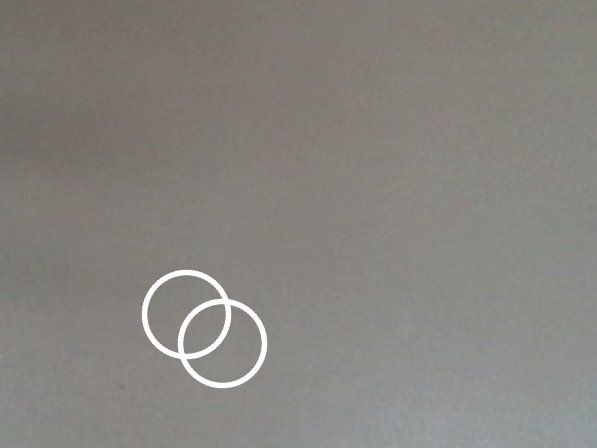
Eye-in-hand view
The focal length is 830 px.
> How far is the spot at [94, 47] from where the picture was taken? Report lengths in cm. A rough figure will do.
60 cm.
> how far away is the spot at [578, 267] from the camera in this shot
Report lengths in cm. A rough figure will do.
60 cm.
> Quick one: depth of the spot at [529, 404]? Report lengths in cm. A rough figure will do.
58 cm.
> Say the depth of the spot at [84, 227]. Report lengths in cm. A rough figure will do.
57 cm.
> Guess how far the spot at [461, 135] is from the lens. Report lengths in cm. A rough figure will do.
61 cm.
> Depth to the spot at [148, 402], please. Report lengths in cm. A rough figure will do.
55 cm.
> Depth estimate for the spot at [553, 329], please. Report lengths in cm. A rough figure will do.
59 cm.
